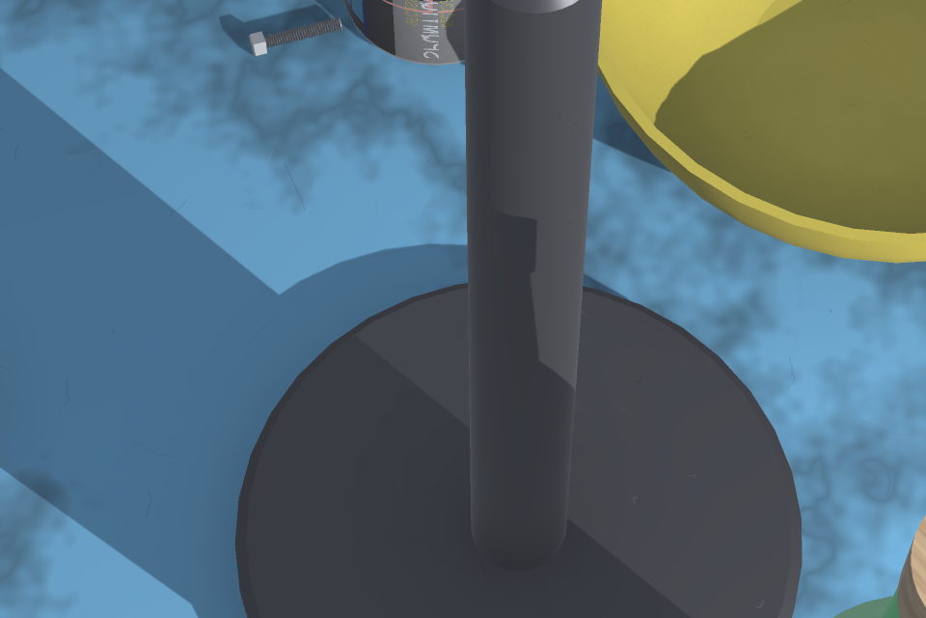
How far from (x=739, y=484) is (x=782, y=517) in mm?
14

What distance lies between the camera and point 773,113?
0.76m

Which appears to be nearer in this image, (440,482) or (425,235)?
(440,482)

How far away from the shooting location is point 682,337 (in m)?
0.72

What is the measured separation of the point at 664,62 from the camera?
2.484ft

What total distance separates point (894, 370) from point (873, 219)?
0.04 meters

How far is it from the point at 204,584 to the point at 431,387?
7.6cm

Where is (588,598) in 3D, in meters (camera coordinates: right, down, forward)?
(0.031, 0.072, 0.689)

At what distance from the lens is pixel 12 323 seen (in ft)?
2.43

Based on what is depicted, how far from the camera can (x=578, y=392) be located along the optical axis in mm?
715

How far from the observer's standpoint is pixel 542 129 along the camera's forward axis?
499 millimetres

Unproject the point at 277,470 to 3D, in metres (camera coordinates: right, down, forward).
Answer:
(-0.047, 0.041, 0.705)

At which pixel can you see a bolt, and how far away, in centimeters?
[291, 35], 77.5 centimeters

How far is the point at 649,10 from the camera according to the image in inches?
29.89

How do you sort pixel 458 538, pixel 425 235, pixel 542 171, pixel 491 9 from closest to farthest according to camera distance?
pixel 491 9, pixel 542 171, pixel 458 538, pixel 425 235

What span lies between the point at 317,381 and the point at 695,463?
9.9 cm

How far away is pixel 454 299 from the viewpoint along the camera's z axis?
72.7 centimetres

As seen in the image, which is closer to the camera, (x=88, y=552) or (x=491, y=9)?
(x=491, y=9)
